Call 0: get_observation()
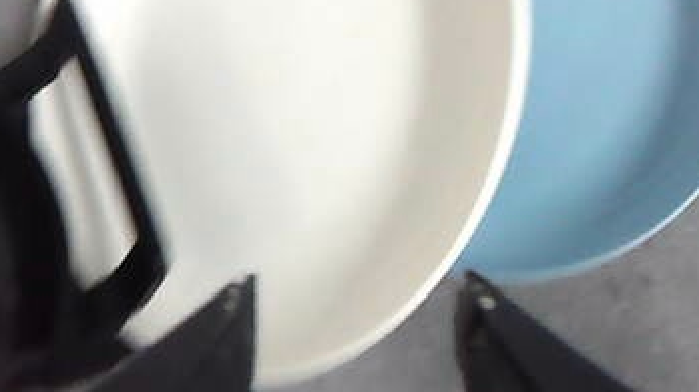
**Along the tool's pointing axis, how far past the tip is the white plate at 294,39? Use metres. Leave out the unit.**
0.195

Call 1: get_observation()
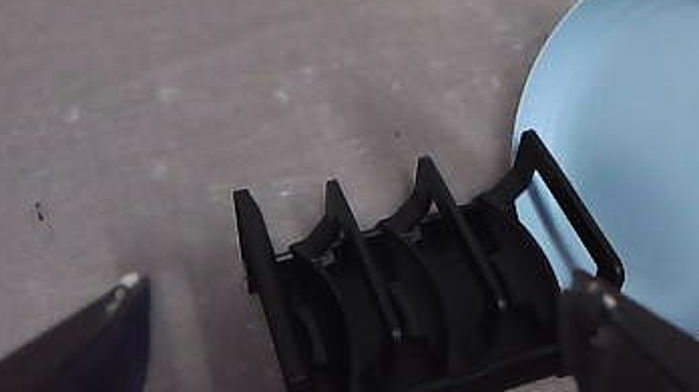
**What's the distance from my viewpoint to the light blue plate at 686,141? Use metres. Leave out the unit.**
0.491

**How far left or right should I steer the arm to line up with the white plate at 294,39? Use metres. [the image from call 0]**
left 0.023

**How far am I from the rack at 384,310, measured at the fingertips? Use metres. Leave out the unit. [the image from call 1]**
0.315

